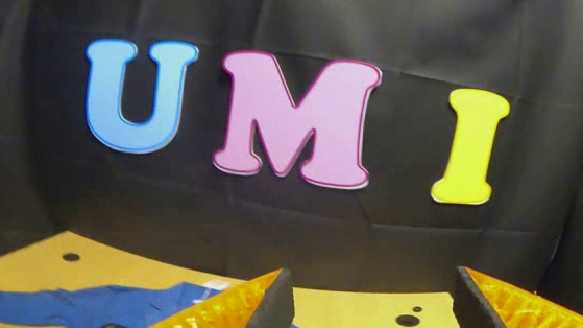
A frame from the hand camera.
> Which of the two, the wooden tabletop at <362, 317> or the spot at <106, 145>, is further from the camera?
the spot at <106, 145>
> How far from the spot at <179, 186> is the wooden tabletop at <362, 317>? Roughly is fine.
21 inches
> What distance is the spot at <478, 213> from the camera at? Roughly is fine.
29 inches
